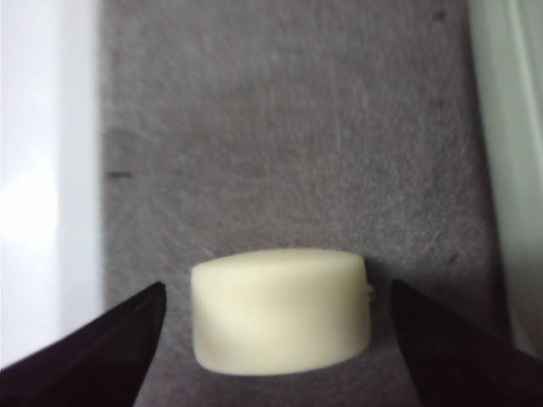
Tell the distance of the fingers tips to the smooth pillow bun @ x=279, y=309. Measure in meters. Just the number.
0.009

